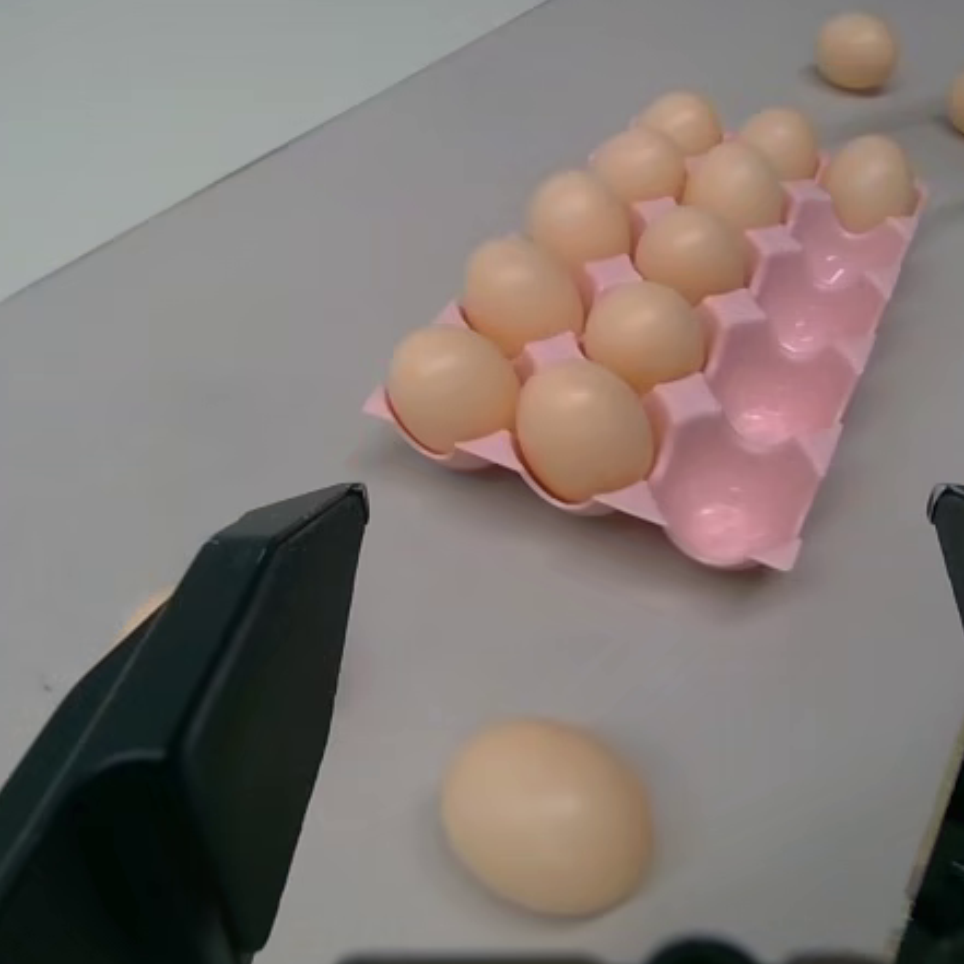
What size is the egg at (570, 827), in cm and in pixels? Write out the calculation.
True size ≈ 4.8 cm
Edge pixels: (449, 767), (649, 867)
Size in the image = √((649 − 449)² + (867 − 767)²) = 224 px
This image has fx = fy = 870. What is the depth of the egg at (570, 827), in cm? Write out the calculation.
Distance = focal length × true size ÷ size in the image = 870 × 4.8 ÷ 224 = 18.6 cm
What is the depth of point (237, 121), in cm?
41.5
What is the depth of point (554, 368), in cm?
24.5
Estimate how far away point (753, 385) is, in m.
0.279
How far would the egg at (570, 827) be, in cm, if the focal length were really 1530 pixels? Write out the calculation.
Distance = focal length × true size ÷ size in the image = 1530 × 4.8 ÷ 224 = 32.8 cm
